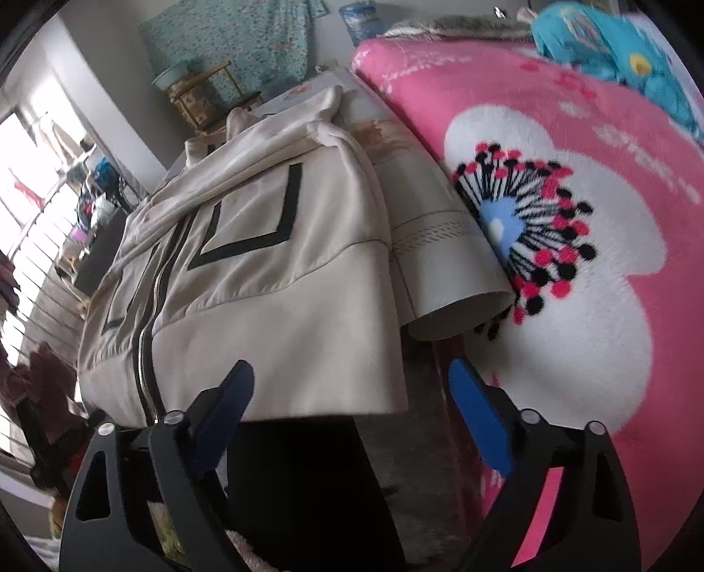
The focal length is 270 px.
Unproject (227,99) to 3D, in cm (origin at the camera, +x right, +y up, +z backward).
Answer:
(-94.4, 148.9, -156.6)

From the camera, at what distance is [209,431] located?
2.76 inches

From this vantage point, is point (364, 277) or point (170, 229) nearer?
point (364, 277)

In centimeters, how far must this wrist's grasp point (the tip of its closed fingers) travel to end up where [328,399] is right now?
2.5

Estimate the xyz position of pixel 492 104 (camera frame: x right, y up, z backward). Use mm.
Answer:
(138, 179, -187)

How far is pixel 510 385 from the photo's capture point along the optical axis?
0.420 ft

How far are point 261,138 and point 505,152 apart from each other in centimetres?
31.0

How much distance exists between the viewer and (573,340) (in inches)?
3.73

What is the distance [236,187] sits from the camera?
1.008 feet

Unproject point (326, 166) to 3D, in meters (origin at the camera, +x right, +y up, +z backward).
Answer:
(-0.022, 0.120, -0.241)

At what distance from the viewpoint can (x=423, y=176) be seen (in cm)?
19.0

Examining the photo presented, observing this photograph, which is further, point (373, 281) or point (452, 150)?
point (452, 150)

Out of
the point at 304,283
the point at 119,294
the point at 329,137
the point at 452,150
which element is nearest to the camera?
the point at 304,283

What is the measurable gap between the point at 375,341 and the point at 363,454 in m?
0.159

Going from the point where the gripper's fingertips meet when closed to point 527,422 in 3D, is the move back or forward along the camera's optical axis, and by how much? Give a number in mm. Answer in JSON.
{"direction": "back", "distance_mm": 66}

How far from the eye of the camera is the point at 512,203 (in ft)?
0.467

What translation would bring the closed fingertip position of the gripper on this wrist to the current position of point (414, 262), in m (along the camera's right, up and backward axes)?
(0.036, 0.053, -0.021)

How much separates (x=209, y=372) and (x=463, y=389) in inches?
7.03

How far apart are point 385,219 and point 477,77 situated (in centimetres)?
27.6

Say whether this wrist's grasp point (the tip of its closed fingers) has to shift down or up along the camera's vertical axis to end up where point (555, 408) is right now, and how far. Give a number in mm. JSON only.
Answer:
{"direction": "down", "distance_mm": 21}

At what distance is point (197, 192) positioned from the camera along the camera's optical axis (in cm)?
31.9

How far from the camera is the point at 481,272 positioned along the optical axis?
0.439ft

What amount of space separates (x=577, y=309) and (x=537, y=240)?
0.047m

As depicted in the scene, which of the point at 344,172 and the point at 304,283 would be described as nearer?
the point at 304,283

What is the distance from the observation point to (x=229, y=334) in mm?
189

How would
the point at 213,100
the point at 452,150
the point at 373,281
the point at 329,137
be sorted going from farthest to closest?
the point at 213,100 → the point at 329,137 → the point at 452,150 → the point at 373,281

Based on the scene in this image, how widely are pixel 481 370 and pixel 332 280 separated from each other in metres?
0.114
